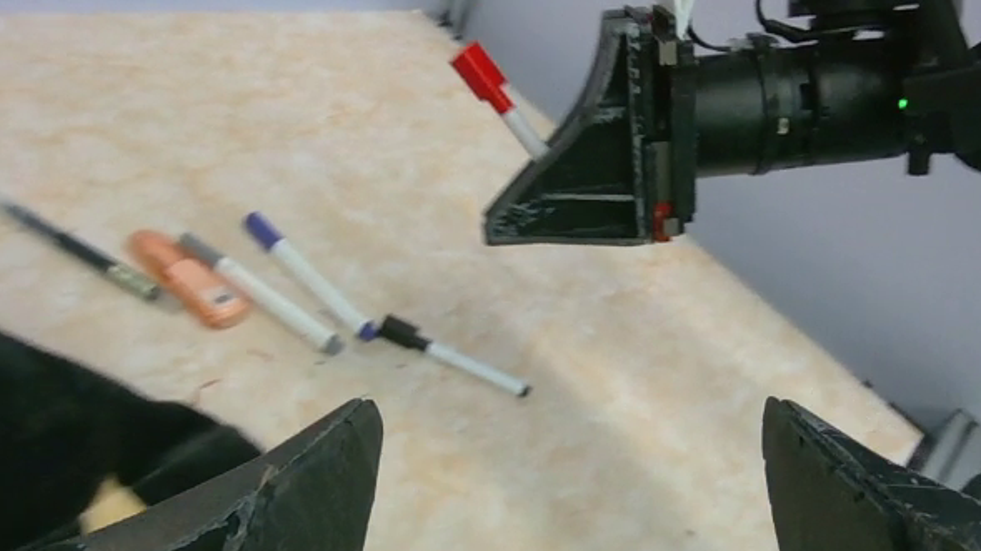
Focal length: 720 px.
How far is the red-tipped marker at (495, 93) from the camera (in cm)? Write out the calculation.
Actual size ≈ 5.9 cm
Edge pixels: (462, 50), (542, 154)
Apparent size = sqrt((542 - 462)^2 + (154 - 50)^2) = 131 px
Depth = focal length * actual size / apparent size = 720 * 5.9 / 131 = 32.4 cm
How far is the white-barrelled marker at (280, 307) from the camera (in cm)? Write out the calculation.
Actual size ≈ 12.4 cm
Edge pixels: (182, 235), (339, 350)
Apparent size = sqrt((339 - 182)^2 + (350 - 235)^2) = 195 px
Depth = focal length * actual size / apparent size = 720 * 12.4 / 195 = 45.8 cm
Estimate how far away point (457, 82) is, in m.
0.75
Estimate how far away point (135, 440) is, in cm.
28.6
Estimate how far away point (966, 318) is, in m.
0.65
